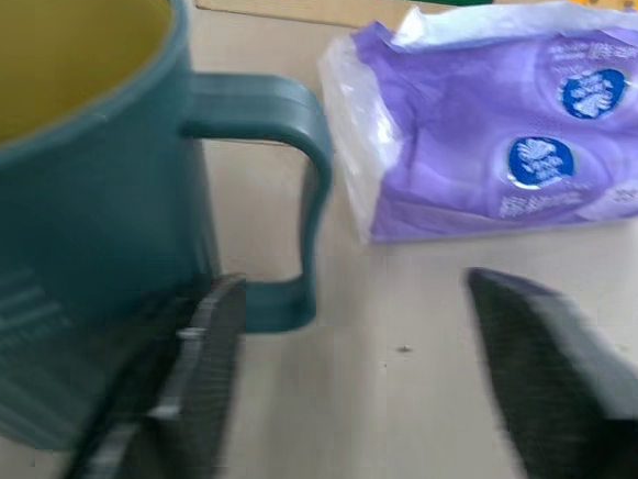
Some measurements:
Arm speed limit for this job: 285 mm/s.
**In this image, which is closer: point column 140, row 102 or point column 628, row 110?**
point column 140, row 102

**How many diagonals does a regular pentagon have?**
A regular pentagon has five diagonals.

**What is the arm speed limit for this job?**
285 mm/s

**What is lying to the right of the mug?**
A purple plastic packet

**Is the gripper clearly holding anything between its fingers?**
No, nothing is between its fingers

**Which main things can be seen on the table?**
A green mug and a purple packet

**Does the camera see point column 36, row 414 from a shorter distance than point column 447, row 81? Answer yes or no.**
yes

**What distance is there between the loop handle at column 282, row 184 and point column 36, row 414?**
112 millimetres

